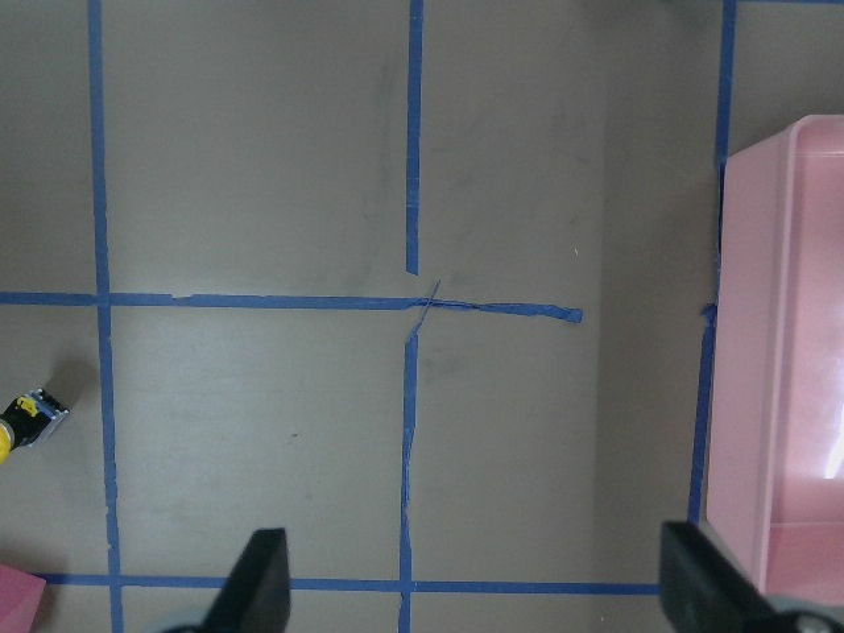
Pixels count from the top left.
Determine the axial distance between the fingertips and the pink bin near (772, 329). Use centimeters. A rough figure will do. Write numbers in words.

twenty-four centimetres

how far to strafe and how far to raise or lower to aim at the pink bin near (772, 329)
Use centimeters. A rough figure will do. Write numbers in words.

twenty-one centimetres right, then three centimetres up

